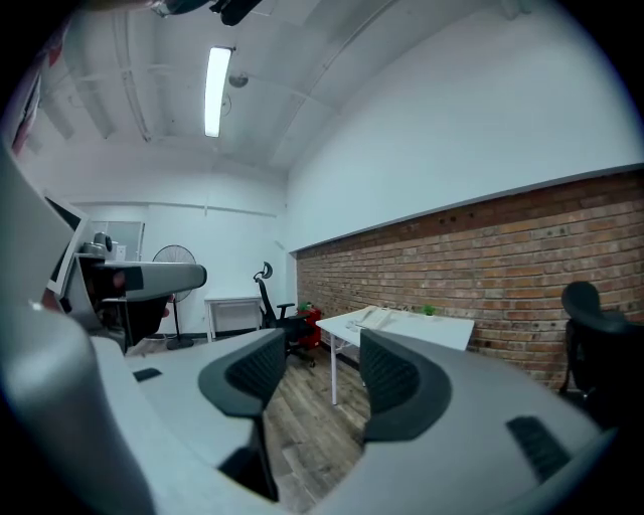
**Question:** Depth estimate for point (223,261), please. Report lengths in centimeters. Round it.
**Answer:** About 218 centimeters.

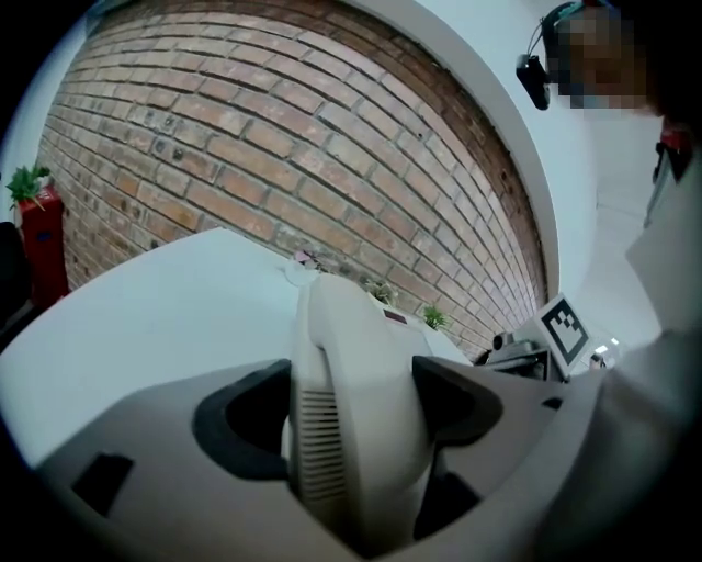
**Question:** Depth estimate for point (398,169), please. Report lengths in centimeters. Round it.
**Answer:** About 34 centimeters.

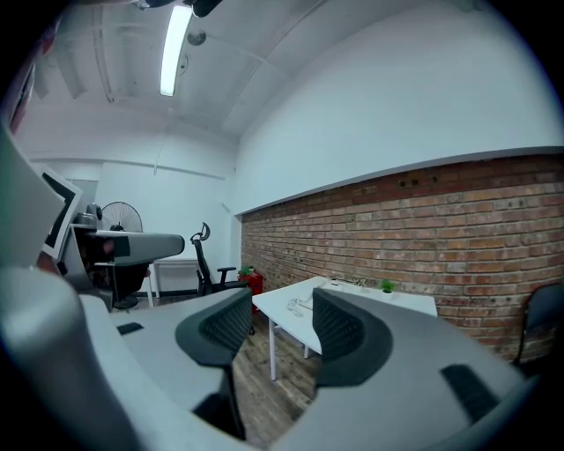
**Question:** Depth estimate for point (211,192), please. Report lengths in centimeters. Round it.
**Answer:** About 216 centimeters.

